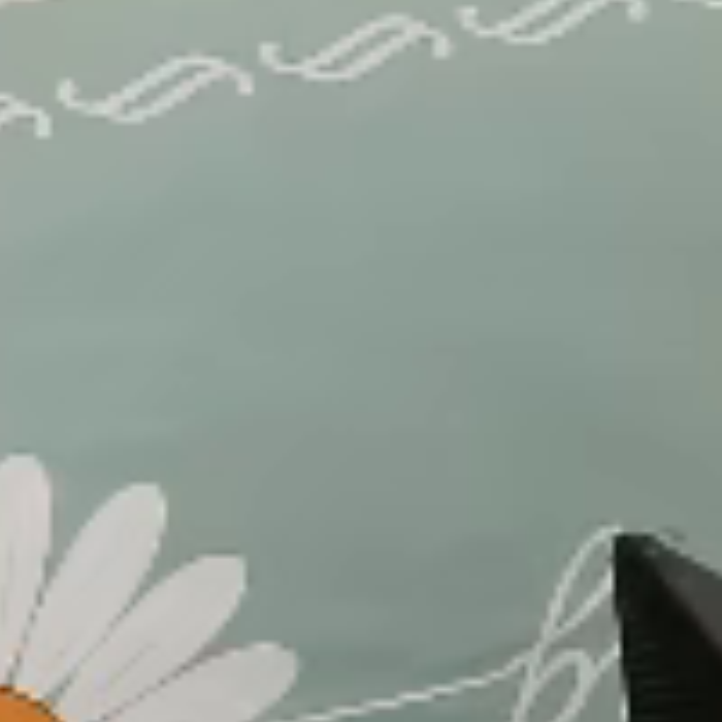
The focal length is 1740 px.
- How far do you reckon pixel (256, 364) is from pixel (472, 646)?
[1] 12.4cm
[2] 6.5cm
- 2
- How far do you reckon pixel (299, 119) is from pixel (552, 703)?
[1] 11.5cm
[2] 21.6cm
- 1
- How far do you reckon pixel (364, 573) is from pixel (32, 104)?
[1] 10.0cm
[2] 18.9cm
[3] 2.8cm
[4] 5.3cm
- 1
